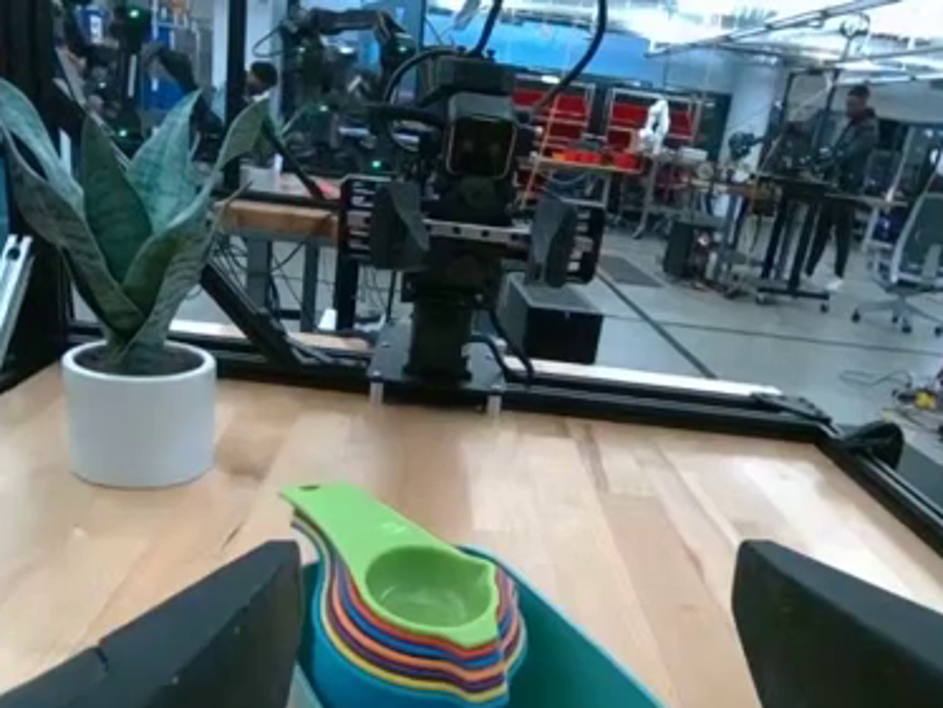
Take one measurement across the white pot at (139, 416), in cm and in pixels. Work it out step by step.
Physical size ≈ 8.7 cm
Edge pixels: (69, 415), (213, 415)
Size in pixels = 213 - 69 = 144 px
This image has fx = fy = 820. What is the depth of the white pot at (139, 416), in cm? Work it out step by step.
Distance = focal length * physical size / size in pixels = 820 * 8.7 / 144 = 49.5 cm
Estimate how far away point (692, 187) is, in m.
5.00
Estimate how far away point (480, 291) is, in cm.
71.2
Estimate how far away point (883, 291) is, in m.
5.24
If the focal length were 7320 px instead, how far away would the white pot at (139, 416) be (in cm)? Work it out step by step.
Distance = focal length * physical size / size in pixels = 7320 * 8.7 / 144 = 442.2 cm
